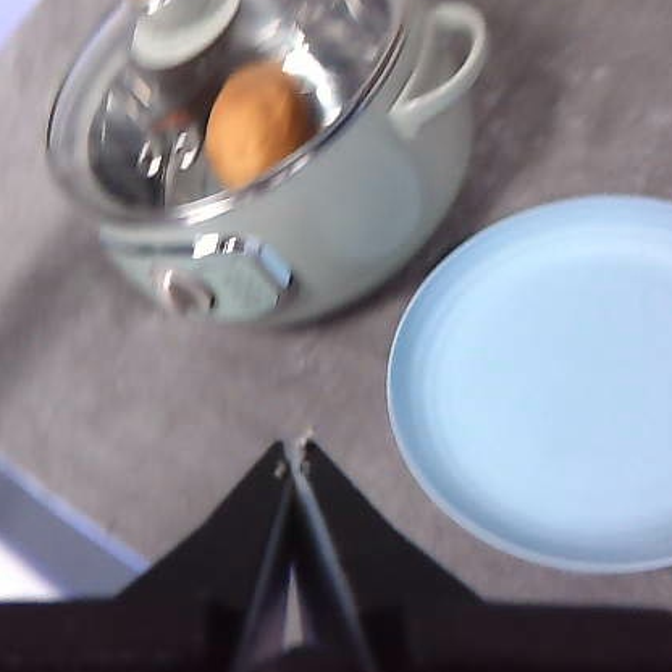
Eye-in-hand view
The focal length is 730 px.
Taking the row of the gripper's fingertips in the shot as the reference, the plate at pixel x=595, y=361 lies above it.
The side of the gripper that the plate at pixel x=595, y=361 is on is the right.
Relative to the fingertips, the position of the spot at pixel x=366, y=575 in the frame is lower.
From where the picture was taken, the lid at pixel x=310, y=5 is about 48.2 centimeters away.
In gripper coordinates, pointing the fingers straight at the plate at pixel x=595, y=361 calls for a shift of 15.6 centimeters right and 8.4 centimeters down.
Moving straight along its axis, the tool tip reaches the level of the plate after 22.9 centimeters.
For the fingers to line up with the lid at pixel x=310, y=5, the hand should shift 1.2 centimeters right.
